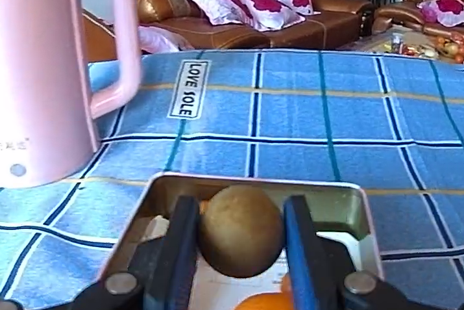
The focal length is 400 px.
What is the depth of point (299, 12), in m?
2.989
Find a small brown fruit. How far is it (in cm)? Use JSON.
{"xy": [241, 231], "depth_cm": 10.5}
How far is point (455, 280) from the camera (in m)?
0.228
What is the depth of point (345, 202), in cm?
26.7
